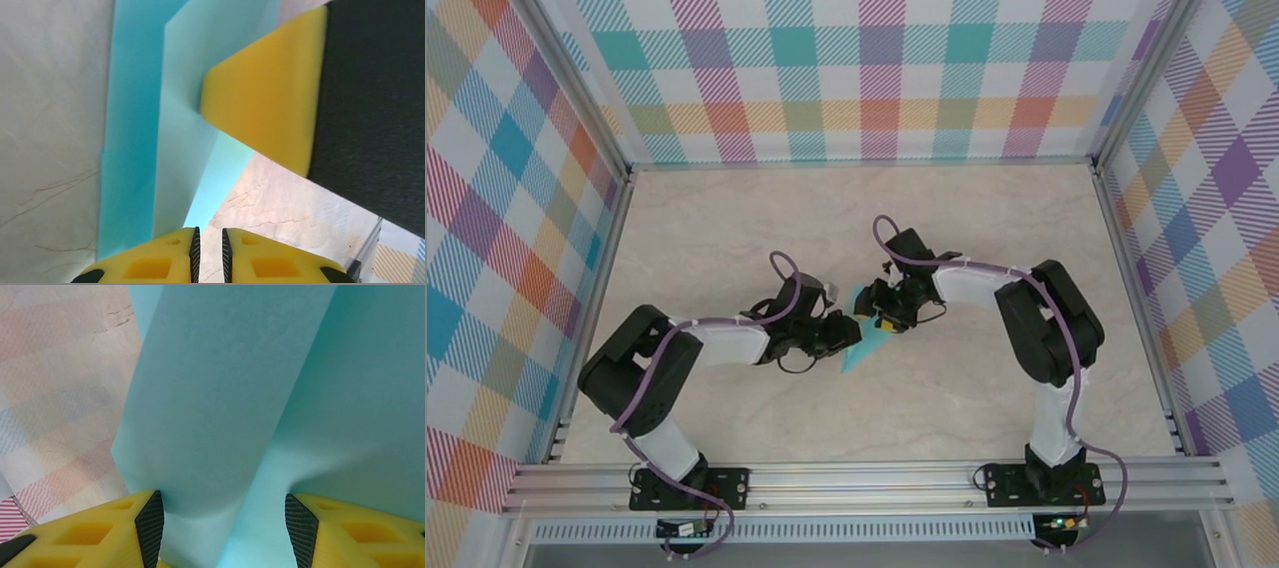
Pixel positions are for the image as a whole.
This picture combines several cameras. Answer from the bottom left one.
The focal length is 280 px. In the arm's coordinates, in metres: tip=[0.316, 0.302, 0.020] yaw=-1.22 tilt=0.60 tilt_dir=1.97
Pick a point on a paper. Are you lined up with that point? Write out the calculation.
Paper: pixel (247, 370)
Where the gripper would land if lowered vertically: (226, 504)
Offset right in the image ≈ 0.006 m
Offset up in the image ≈ 0.049 m
Image right, in the arm's axes = (cos(yaw), sin(yaw)) = (cos(-1.22), sin(-1.22)) = (0.344, -0.939)
Image up, in the arm's axes = (-sin(yaw), cos(yaw)) = (0.939, 0.344)
Move = offset right × image right + offset up × image up = 0.006 × (0.344, -0.939) + 0.049 × (0.939, 0.344) = (0.048, 0.011) m
Goal = tip + move = (0.316, 0.302) + (0.048, 0.011) = (0.364, 0.313) m
Distance to move = √(0.048² + 0.011²) = 0.049 m
Lined up (within 0.02 m)? 0.049 ≥ 0.02, so no
